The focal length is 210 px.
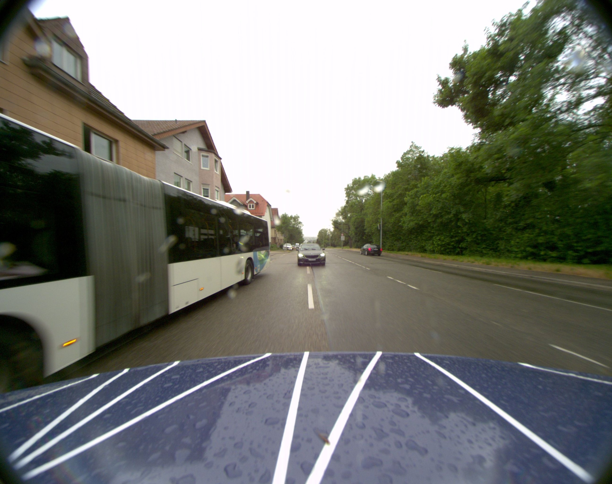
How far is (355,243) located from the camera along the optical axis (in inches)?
2372

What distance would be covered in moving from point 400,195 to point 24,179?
98.6 feet

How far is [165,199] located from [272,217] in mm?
50934

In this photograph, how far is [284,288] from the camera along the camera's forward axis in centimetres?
780

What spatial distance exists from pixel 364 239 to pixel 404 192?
22606 millimetres

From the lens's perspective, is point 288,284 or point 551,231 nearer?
point 288,284

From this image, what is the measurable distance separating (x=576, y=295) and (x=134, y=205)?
1264cm

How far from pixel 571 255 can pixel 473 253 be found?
7.01 m

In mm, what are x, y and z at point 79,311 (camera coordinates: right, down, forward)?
(-2595, 758, 2448)

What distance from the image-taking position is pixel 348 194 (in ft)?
190

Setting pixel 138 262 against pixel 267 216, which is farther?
pixel 267 216

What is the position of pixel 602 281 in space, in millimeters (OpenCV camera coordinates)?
(11910, 1475, 8680)

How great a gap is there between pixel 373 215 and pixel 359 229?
17.3 metres

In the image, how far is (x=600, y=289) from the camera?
7.56m

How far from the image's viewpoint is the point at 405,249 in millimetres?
30618

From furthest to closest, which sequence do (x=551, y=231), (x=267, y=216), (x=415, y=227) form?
(x=267, y=216) → (x=415, y=227) → (x=551, y=231)

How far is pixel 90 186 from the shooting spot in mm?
2702

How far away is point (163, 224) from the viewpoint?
152 inches

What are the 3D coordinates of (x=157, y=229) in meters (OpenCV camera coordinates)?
(-2.63, -0.27, 3.77)

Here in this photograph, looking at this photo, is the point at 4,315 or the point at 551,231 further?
the point at 551,231

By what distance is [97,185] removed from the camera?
110 inches

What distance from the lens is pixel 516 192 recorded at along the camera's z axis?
11.8 metres

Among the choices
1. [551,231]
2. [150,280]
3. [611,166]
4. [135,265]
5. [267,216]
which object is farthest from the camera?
[267,216]
